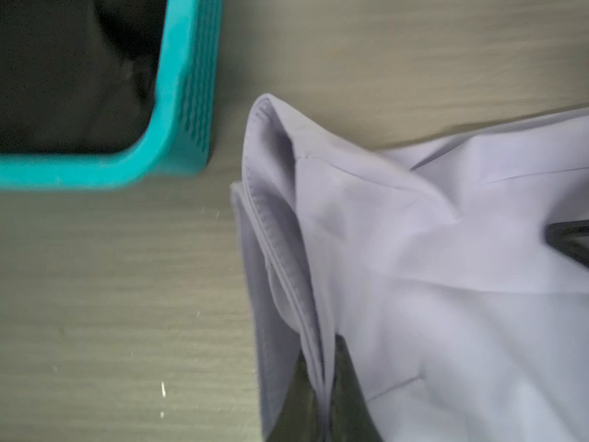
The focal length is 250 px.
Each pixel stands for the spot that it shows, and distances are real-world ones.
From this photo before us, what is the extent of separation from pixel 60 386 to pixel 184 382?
4.42 inches

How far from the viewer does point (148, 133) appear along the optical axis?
0.459 ft

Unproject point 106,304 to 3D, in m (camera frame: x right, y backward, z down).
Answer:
(-0.169, -0.247, 0.070)

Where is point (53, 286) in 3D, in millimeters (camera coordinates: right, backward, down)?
(-222, -258, 56)

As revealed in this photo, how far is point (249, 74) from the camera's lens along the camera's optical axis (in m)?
0.253

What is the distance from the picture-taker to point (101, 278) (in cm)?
25.1

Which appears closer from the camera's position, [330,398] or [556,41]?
[330,398]

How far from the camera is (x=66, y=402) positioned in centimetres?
24.2

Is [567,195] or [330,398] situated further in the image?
[567,195]

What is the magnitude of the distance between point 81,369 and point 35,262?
0.105m

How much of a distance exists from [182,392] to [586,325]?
0.320 meters

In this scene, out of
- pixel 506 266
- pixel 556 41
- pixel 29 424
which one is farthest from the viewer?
pixel 29 424

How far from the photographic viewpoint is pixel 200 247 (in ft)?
0.785

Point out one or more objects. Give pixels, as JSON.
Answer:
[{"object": "teal basket", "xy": [184, 114]}]

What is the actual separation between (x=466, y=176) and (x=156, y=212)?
0.916 ft

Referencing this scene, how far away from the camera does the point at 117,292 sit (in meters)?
0.247

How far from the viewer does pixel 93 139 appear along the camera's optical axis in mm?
151

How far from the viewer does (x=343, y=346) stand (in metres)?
0.086
